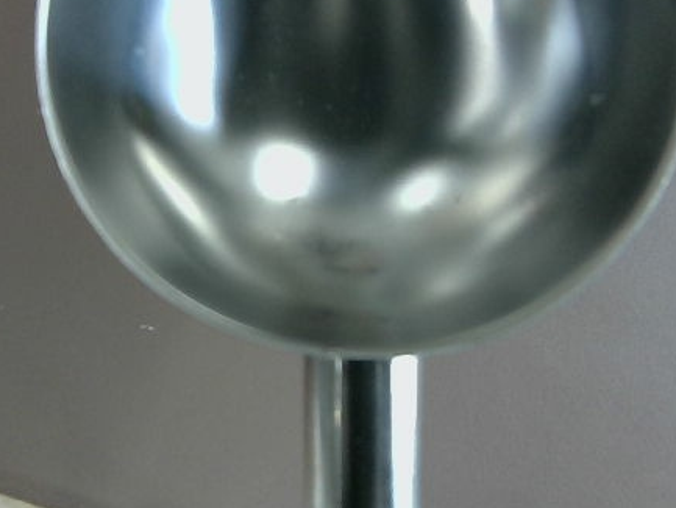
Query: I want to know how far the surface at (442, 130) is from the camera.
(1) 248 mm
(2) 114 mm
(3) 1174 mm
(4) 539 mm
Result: 2
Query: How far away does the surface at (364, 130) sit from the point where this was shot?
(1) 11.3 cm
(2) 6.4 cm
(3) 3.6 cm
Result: 1
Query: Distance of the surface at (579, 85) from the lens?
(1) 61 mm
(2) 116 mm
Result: 2
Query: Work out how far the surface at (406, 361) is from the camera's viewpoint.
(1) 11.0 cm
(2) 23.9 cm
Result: 1
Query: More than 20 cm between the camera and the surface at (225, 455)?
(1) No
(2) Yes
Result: 2
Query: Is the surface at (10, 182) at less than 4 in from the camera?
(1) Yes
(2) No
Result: 2
